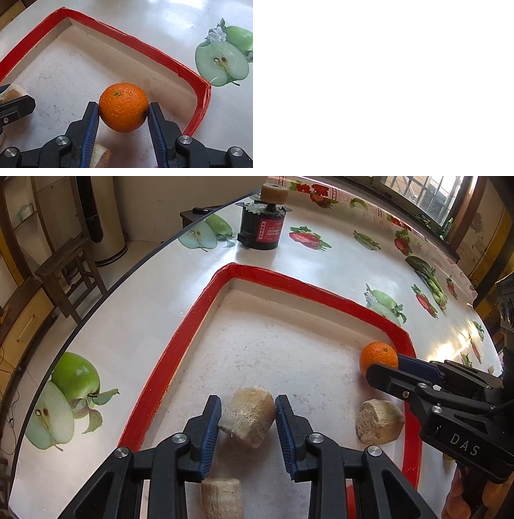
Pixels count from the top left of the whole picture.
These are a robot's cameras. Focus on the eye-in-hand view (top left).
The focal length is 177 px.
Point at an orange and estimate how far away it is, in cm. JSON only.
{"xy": [124, 106], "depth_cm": 11.3}
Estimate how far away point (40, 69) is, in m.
0.20
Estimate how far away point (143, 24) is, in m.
0.21
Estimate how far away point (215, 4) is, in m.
0.21
